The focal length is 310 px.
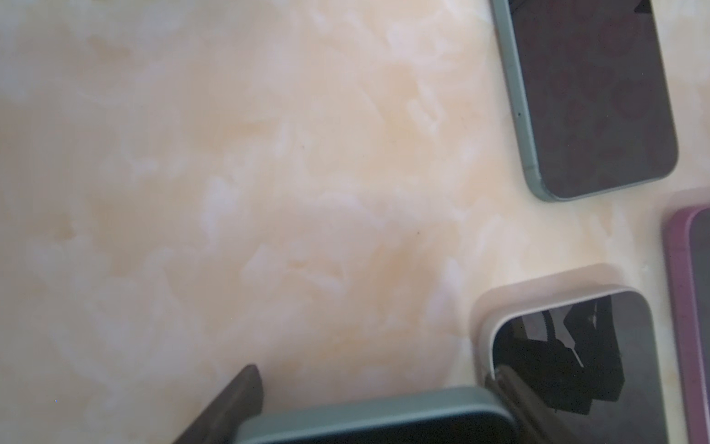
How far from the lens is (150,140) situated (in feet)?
0.310

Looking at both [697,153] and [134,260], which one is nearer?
[134,260]

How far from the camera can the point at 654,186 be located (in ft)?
0.394

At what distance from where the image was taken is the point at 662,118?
11.2cm

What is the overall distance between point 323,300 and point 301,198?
32mm

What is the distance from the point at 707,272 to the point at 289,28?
0.581 ft

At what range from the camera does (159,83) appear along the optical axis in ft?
0.311

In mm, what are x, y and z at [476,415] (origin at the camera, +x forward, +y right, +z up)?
(82, 33, -48)

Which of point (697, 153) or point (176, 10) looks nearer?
point (176, 10)

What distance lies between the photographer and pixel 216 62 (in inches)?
3.82

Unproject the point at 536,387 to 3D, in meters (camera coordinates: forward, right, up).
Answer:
(0.102, 0.061, -0.052)

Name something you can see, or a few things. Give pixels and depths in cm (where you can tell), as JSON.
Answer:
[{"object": "white-cased phone", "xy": [634, 362], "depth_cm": 10.8}, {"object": "flat phone", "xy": [587, 67], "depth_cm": 10.7}, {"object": "sage-edged phone", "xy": [373, 442]}, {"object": "marbled tabletop", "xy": [183, 148], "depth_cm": 9.6}]

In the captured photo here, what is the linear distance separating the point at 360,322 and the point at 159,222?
6.7 centimetres

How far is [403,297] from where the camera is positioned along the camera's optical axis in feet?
0.344

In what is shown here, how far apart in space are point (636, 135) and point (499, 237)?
6.6 cm

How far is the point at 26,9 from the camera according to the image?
90 millimetres

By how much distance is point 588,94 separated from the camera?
0.108m

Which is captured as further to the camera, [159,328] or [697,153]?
[697,153]
